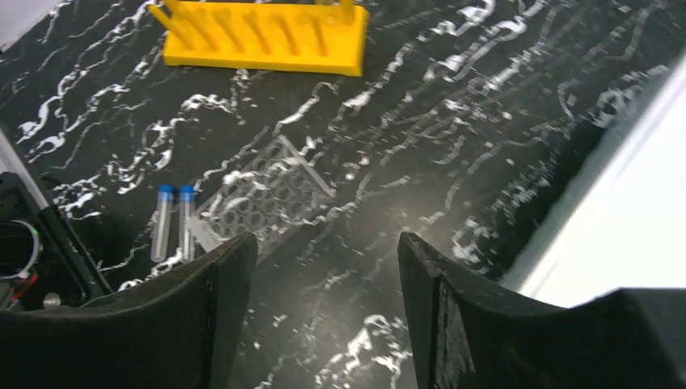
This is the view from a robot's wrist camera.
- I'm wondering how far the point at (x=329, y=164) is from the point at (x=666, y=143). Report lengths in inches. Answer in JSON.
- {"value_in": 10.5}
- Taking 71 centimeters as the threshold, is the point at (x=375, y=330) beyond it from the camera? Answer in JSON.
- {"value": false}
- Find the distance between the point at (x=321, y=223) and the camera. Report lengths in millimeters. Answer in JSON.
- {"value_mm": 366}
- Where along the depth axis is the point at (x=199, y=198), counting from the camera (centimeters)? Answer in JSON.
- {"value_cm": 39.0}
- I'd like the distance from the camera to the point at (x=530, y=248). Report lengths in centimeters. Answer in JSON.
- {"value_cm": 31.6}
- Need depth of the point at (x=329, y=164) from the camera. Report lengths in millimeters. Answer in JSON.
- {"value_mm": 376}
